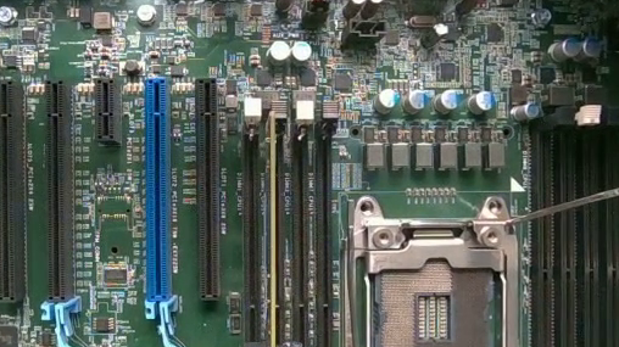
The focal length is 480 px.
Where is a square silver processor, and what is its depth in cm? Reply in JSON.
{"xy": [440, 281], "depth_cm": 20.3}
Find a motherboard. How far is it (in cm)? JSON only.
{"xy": [212, 172], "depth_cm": 19.7}
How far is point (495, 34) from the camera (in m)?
0.207
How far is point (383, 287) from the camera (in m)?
0.202
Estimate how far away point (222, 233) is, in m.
0.204
